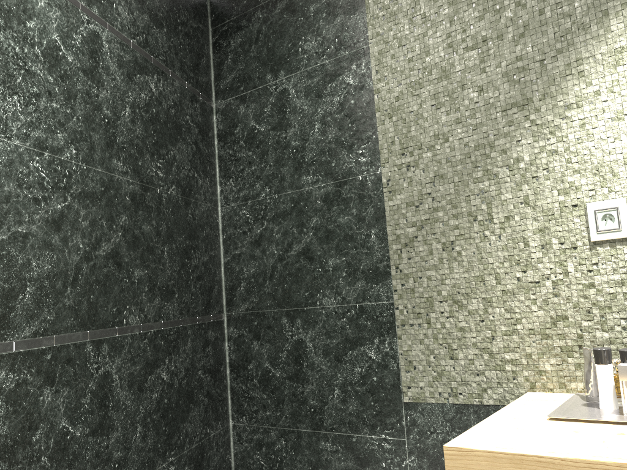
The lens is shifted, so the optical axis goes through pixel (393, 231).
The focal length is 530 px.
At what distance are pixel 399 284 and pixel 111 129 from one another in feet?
4.03

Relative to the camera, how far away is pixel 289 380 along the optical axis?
8.17 ft

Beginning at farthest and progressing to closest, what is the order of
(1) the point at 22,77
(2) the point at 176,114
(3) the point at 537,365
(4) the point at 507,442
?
(2) the point at 176,114 > (3) the point at 537,365 > (1) the point at 22,77 > (4) the point at 507,442

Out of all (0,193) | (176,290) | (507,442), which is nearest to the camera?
(507,442)

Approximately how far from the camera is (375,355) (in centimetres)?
224

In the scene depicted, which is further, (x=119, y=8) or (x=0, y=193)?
(x=119, y=8)

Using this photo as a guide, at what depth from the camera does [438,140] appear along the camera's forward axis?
2.12 m

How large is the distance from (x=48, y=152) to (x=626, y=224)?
1811 mm

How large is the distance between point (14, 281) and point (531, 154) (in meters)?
1.64

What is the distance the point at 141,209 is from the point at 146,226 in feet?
0.23

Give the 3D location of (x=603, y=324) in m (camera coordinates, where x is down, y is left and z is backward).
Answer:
(0.30, -0.69, -1.75)

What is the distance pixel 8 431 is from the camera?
1.39m

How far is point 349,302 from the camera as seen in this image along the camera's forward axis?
2.32 metres

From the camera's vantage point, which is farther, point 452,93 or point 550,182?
point 452,93

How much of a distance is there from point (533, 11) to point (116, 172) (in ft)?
5.33

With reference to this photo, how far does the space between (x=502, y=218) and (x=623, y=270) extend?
45 centimetres

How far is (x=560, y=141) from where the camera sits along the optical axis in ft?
6.07

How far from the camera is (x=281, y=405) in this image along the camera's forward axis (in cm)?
251

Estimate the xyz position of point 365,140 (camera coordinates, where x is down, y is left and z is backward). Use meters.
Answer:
(-0.39, 0.12, -2.31)

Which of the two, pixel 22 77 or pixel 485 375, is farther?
pixel 485 375

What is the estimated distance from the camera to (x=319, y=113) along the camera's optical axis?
97.0 inches

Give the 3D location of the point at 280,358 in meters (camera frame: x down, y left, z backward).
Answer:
(0.60, 0.54, -2.53)

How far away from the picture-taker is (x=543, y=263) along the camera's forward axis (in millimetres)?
1866
